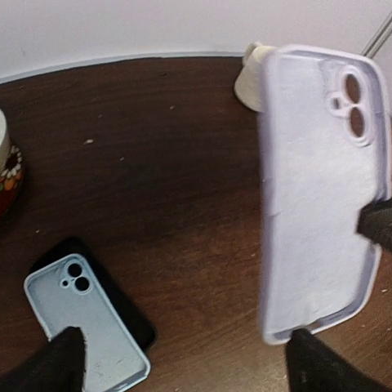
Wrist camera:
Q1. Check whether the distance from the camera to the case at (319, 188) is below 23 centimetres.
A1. Yes

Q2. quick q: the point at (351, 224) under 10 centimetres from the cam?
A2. No

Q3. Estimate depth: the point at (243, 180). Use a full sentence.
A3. Looking through the camera, the point at (243, 180) is about 38.2 centimetres away.

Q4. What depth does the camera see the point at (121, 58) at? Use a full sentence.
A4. Measured from the camera, the point at (121, 58) is 45.3 centimetres away.

